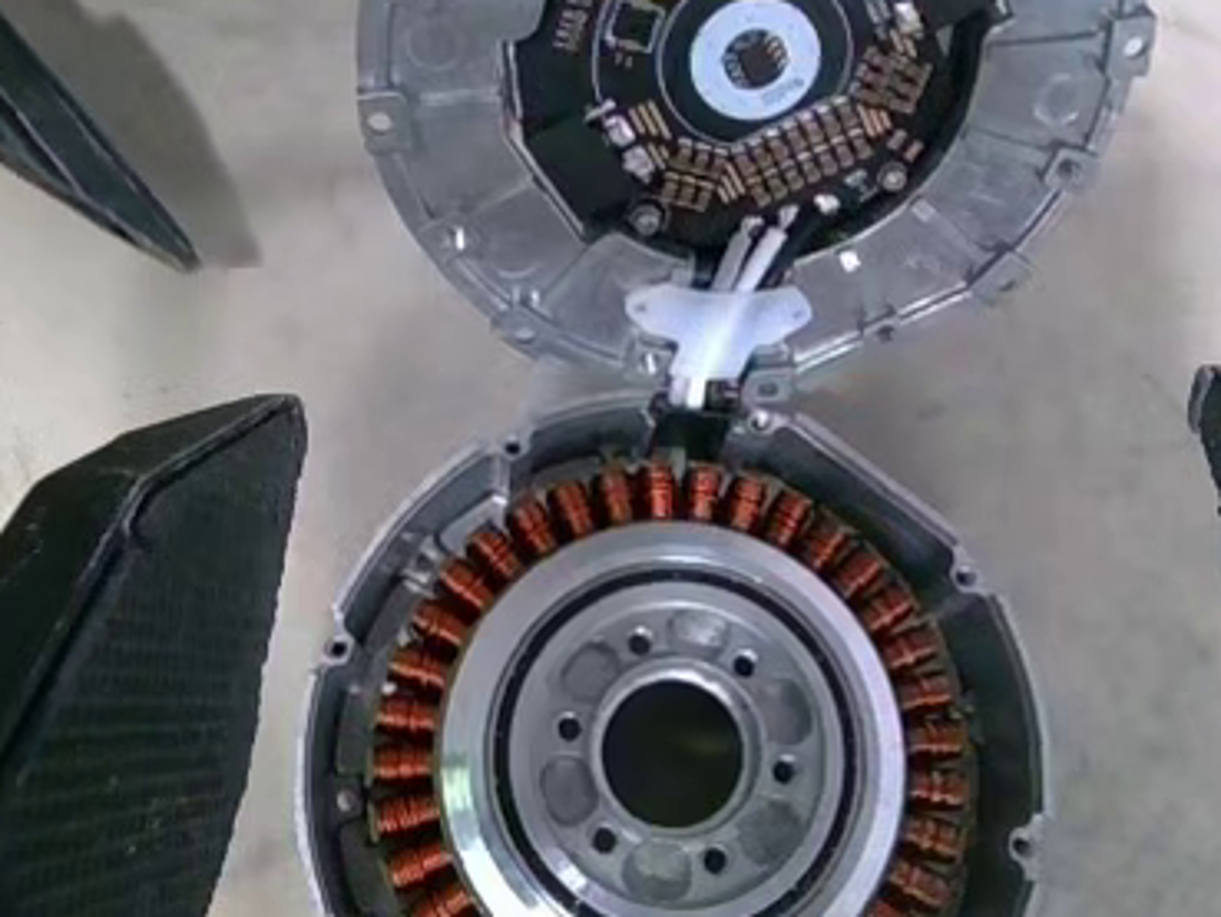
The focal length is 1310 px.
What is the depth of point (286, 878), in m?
0.181
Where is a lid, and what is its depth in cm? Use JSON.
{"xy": [756, 24], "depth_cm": 14.8}
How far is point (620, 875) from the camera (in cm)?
15.0
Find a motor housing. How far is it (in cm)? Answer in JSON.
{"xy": [679, 776], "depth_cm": 15.4}
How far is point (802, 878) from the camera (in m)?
0.150
